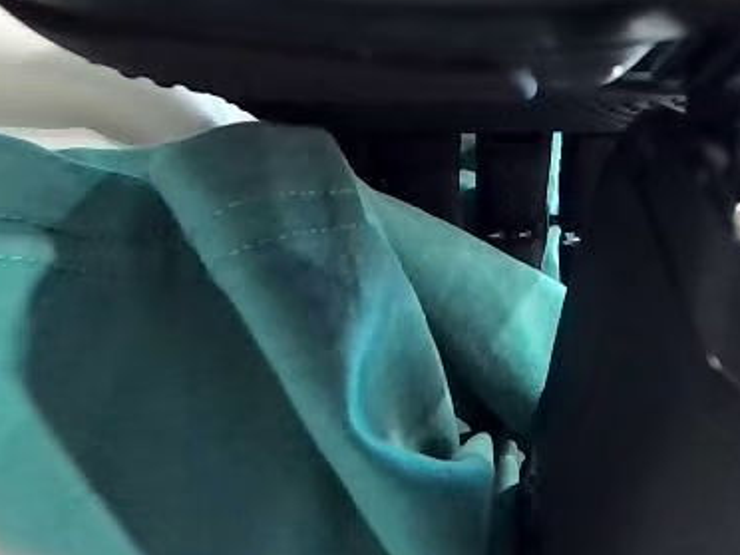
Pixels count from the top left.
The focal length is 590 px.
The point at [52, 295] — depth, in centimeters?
Roughly 10.1 cm.
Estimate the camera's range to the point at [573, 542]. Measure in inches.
Close to 2.5 in.
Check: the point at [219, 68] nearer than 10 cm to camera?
yes
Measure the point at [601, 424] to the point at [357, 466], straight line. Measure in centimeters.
Around 3.4 cm, point to point.
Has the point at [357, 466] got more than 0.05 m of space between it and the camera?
yes
